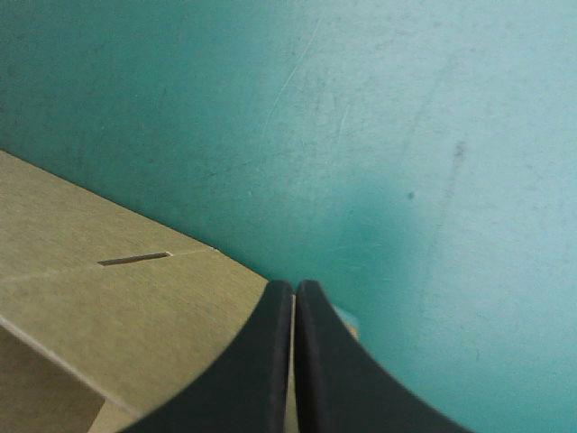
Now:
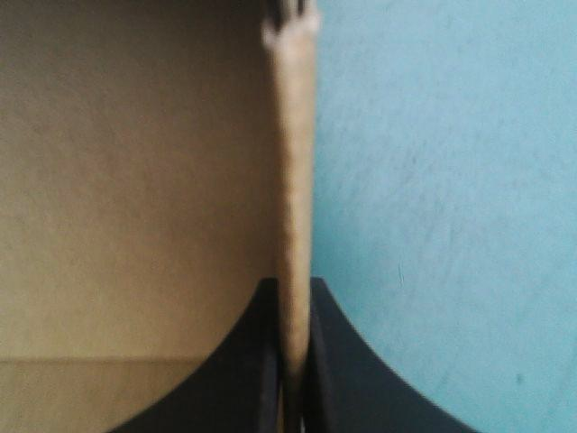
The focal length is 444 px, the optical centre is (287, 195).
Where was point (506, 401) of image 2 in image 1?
[405, 216]
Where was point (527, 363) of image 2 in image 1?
[415, 182]
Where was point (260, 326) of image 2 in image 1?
on the gripper
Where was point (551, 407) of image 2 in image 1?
[443, 212]
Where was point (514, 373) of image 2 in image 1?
[406, 192]
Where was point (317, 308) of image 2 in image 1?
on the gripper
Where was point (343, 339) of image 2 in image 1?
on the gripper
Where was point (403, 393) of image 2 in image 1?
on the gripper
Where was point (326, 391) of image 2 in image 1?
on the gripper
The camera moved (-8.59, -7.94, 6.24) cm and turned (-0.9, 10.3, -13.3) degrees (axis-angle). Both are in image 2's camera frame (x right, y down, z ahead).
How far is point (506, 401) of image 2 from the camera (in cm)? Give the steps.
Match in image 1: (405, 216)
Lens distortion: small
Without the rotation = (405, 216) rotated by (0.9, -10.3, 13.3) degrees = (316, 225)
Shift in x = 316 - 506 = -190 px
Pixels from centre = 316 - 287 = 29 px
Depth = (focal length × move right - pixels from centre × move ahead) / shift = (444 × (-8.59) - 29 × 6.24) / (-190) = (-3813.96 - 180.96) / (-190) = -3994.92 / (-190) = 21.0 cm
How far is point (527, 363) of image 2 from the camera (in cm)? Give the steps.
Match in image 1: (415, 182)
Lens distortion: small
Without the rotation = (415, 182) rotated by (0.9, -10.3, 13.3) degrees = (333, 195)
Shift in x = 333 - 527 = -194 px
Pixels from centre = 333 - 287 = 46 px
Depth = (focal length × move right - pixels from centre × move ahead) / shift = (444 × (-8.59) - 46 × 6.24) / (-194) = (-3813.96 - 287.04) / (-194) = -4101 / (-194) = 21.1 cm
